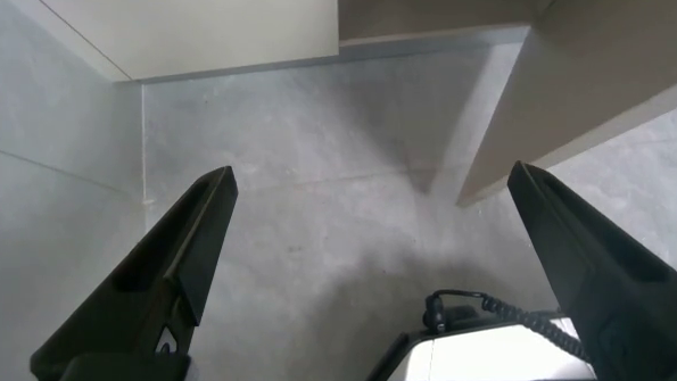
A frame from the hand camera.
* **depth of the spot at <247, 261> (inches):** 29.1
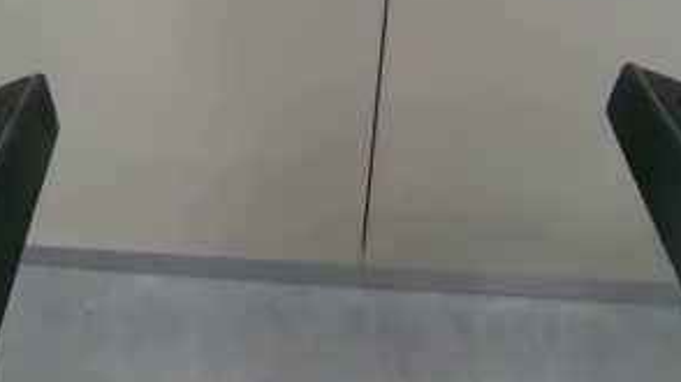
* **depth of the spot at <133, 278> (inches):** 32.8
